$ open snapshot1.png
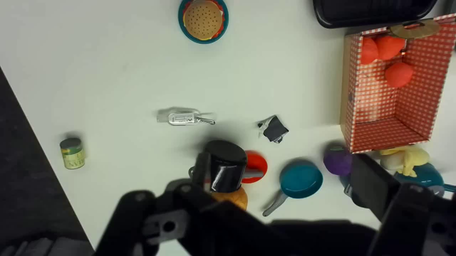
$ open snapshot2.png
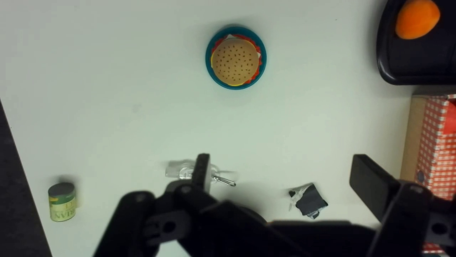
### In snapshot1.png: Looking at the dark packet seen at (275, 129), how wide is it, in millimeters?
Maybe 57 mm.

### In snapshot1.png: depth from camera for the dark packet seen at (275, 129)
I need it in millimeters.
Estimated at 651 mm.

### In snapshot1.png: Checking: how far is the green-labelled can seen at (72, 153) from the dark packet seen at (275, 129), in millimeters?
Just about 476 mm.

